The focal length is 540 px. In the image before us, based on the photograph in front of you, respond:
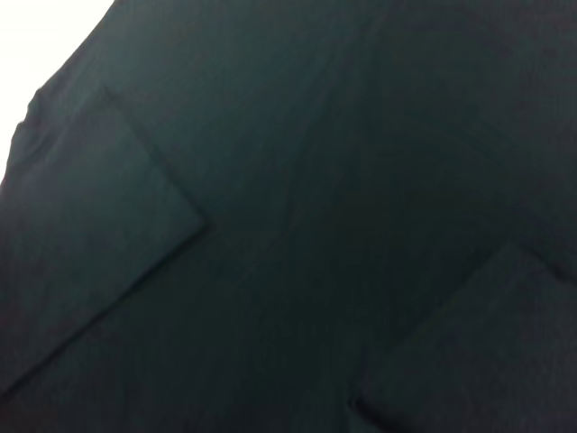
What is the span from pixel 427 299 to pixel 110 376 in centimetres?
18.0

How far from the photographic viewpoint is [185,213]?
0.349 meters

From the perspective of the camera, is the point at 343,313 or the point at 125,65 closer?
the point at 343,313

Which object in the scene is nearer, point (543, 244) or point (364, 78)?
point (543, 244)

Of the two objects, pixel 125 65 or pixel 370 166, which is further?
pixel 125 65

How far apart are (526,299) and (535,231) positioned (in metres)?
0.036

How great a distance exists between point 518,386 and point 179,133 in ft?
0.878

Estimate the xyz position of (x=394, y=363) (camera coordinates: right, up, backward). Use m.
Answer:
(0.048, -0.068, -0.259)

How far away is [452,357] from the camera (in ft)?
0.825

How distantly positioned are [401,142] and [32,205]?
269mm

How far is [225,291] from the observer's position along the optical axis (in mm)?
311

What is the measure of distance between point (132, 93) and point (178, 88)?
0.138 ft

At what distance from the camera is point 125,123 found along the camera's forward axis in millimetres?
414

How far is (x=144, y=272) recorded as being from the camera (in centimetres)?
33.5

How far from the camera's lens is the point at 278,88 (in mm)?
377

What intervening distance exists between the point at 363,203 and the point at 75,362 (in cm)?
19.1

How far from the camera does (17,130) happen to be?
458mm

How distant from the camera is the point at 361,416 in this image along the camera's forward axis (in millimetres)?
252

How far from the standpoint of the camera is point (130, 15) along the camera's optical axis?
1.599 feet

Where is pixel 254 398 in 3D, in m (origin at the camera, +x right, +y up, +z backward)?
(-0.019, -0.090, -0.275)

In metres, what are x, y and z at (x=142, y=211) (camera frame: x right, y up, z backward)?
(-0.099, 0.004, -0.361)

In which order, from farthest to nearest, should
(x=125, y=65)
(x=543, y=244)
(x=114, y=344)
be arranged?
1. (x=125, y=65)
2. (x=114, y=344)
3. (x=543, y=244)

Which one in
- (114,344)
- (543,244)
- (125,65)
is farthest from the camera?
(125,65)
